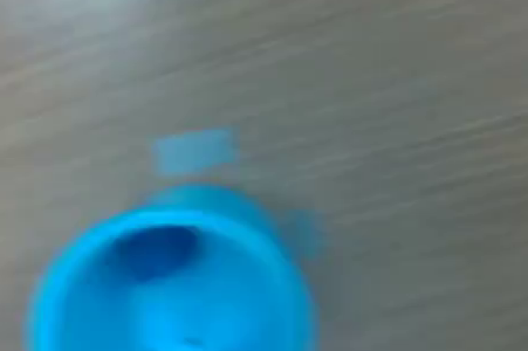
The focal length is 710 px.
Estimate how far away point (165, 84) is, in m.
0.304
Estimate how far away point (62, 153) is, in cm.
31.5
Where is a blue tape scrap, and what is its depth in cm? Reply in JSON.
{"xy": [192, 151], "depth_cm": 31.3}
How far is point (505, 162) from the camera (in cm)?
31.0
